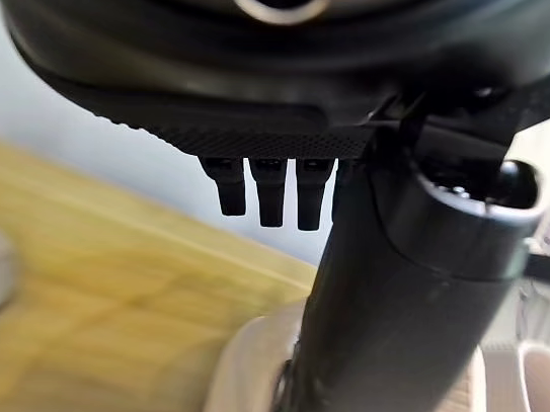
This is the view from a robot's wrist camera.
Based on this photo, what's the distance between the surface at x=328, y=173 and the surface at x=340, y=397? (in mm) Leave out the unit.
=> 82
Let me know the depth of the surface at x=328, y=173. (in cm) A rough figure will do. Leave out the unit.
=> 13
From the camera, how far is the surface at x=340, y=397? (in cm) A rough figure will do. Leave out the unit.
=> 8
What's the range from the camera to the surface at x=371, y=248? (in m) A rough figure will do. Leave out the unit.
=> 0.06
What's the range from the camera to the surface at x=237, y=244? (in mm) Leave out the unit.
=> 264
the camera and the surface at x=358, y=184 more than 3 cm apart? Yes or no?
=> yes
